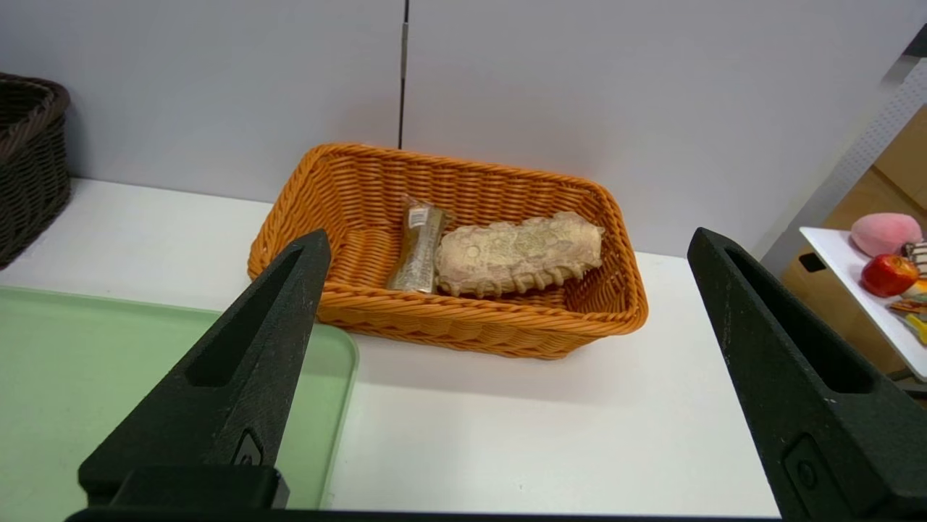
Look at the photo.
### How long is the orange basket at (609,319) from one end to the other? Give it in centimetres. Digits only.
29.6

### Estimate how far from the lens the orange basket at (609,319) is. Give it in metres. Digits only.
0.335

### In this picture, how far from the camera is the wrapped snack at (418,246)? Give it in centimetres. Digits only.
41.4

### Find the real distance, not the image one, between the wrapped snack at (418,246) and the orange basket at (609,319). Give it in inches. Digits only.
6.8

